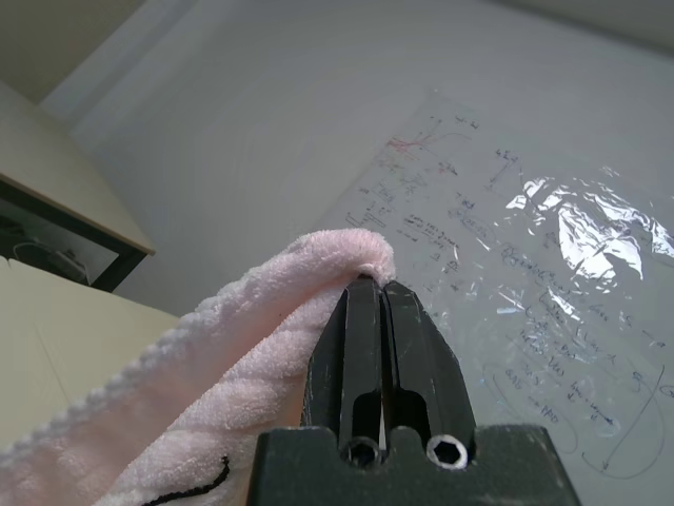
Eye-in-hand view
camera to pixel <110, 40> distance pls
2080 mm
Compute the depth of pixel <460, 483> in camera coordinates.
59 mm
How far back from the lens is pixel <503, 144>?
1268 mm
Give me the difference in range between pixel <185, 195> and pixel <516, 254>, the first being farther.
578 mm
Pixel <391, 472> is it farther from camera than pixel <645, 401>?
No
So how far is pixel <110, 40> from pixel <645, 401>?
2573 mm
